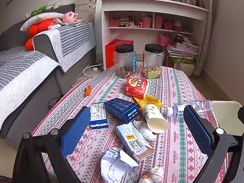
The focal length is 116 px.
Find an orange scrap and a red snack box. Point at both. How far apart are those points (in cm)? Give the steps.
Orange scrap: pixel (87, 91), depth ~ 46.0 cm
Red snack box: pixel (137, 87), depth ~ 45.9 cm
Gap across the image ~ 21.2 cm
Depth gap = 46.0 - 45.9 = 0.1 cm
Distance = sqrt(gap across the image**2 + depth gap**2) = sqrt(21.2**2 + 0.1**2) = 21.2 cm
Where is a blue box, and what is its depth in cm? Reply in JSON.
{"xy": [122, 109], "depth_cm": 31.7}
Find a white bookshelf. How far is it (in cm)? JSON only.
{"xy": [152, 17], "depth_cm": 113.6}
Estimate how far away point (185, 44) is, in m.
1.05
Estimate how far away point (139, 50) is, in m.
1.48
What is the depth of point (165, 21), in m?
1.22
